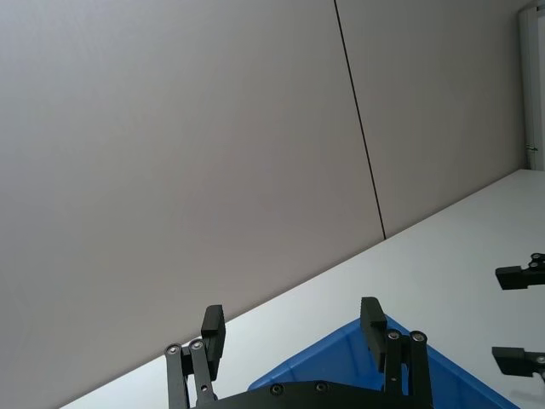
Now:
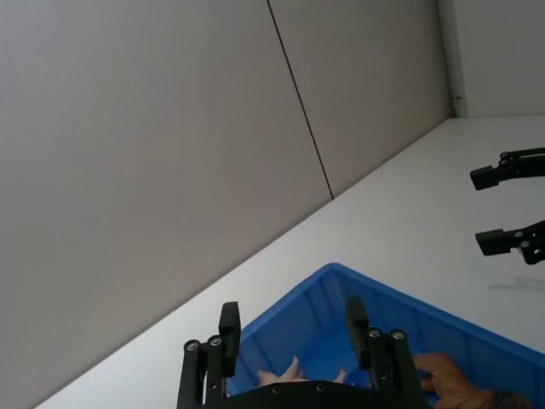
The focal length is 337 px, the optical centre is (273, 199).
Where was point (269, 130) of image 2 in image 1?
[329, 165]
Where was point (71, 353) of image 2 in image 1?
[120, 348]
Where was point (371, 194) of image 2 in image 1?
[425, 240]
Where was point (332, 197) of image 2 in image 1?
[384, 237]
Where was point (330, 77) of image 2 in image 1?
[397, 117]
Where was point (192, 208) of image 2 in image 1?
[245, 230]
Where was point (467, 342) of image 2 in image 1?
out of view
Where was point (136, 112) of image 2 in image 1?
[209, 137]
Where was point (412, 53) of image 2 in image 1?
[487, 99]
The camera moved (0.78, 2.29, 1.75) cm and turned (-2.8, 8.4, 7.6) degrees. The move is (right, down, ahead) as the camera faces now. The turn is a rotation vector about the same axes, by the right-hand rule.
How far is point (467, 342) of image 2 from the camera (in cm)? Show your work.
Same point in image 1: out of view, so can't triangulate
Estimated depth ≈ 27.1 cm
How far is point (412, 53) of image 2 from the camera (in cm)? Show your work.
Same point in image 1: (487, 99)
Lens distortion: small
Without the rotation = (487, 99) rotated by (2.8, -8.4, -7.6) degrees = (411, 66)
Parallax in y = 66 - 53 = 13 px
Pixels from centre = 66 - 199 = -133 px
Depth = (focal length * move down - pixels from centre * move ahead) / parallax = (337 * 2.29 - (-133) * 1.75) / 13 = (771.73 - (-232.75)) / 13 = 1004.48 / 13 = 77.3 cm
